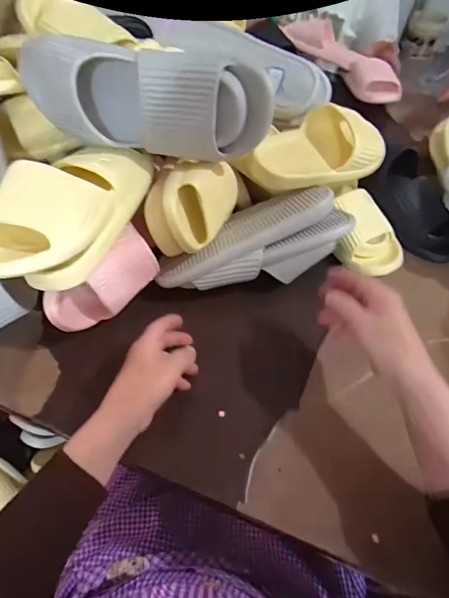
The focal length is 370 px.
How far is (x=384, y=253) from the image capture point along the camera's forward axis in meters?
0.54

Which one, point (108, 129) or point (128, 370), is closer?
point (128, 370)

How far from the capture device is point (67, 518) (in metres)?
0.31

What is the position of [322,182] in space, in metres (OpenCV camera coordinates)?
(0.134, -0.160, 0.507)

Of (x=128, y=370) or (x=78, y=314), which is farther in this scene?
(x=78, y=314)

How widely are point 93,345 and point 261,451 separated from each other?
0.810ft

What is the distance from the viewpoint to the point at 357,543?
364 mm

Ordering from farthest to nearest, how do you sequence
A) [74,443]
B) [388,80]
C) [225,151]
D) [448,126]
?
[388,80], [448,126], [225,151], [74,443]

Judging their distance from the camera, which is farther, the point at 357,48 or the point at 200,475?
the point at 357,48

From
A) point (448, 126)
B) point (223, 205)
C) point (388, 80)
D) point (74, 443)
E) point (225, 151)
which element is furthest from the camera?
point (388, 80)

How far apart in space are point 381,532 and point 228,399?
0.20 meters

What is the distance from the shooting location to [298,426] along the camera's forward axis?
0.42 meters

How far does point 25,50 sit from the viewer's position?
424 mm

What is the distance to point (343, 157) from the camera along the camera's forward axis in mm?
515

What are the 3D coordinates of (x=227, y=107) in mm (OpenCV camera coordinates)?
(3, -203, 392)

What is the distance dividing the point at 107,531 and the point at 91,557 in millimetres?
38

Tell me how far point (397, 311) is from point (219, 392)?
8.62 inches

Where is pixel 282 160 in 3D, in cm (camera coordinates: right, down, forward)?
(8.2, -19.7, 52.3)

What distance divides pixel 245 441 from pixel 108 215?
0.29 m

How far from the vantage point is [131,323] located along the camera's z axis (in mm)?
510

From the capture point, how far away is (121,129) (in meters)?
0.46

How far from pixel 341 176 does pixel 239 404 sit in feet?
1.09

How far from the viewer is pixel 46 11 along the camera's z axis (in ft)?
1.58
